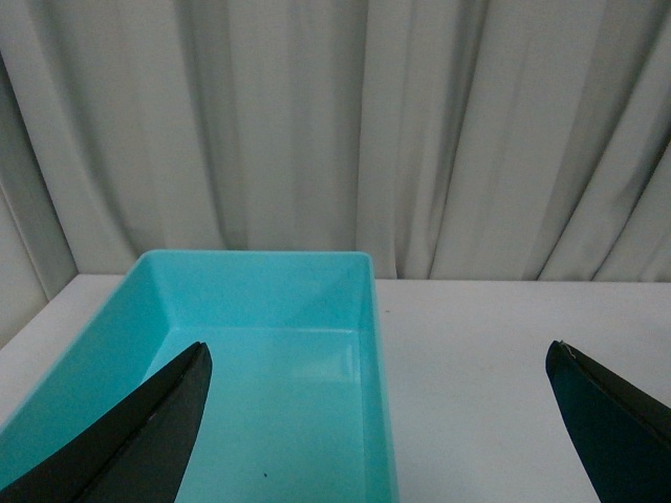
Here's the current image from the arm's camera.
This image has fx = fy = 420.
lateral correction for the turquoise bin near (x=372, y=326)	22 millimetres to the right
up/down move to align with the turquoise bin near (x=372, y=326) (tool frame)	153 millimetres down
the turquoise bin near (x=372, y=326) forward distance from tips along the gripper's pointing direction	194 millimetres
